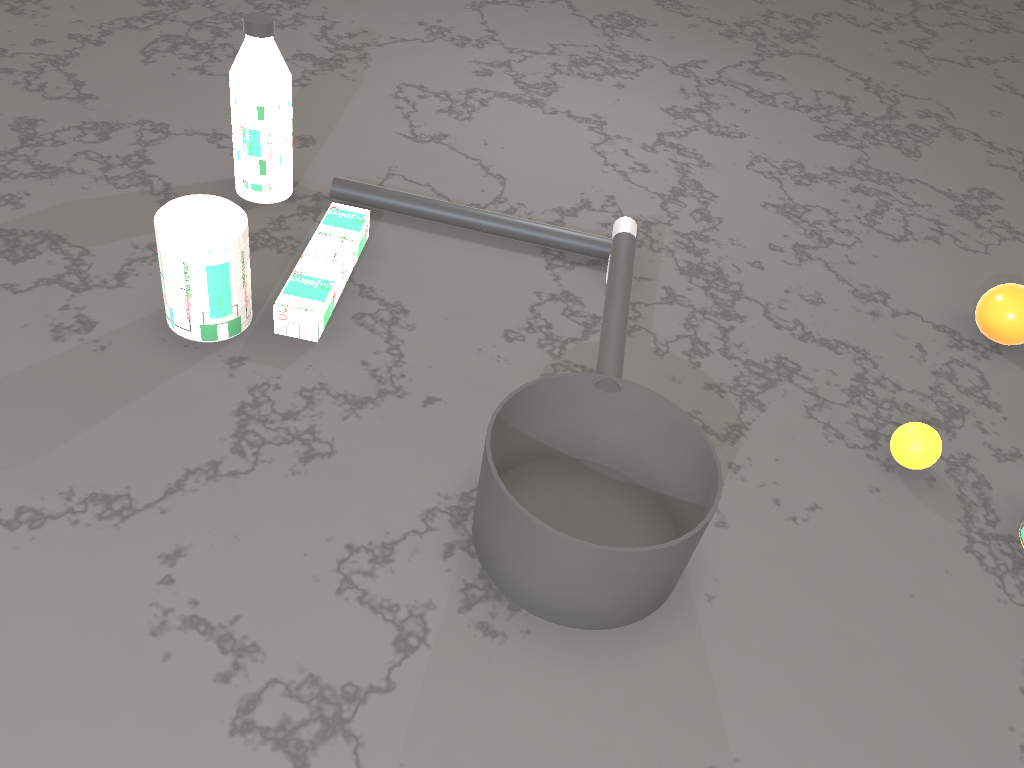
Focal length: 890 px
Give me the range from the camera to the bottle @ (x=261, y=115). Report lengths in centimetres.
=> 89.5
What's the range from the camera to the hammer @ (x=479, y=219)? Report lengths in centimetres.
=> 96.9
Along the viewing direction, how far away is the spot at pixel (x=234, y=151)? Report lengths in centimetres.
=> 93.8
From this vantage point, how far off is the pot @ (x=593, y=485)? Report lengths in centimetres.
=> 73.0
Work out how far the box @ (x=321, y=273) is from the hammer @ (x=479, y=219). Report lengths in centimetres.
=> 21.0
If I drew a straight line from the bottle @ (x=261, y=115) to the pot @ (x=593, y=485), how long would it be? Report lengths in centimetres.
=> 50.1
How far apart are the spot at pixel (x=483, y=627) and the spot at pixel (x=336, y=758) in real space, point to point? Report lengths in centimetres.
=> 13.2
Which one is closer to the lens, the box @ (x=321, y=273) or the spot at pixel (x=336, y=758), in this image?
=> spot at pixel (x=336, y=758)
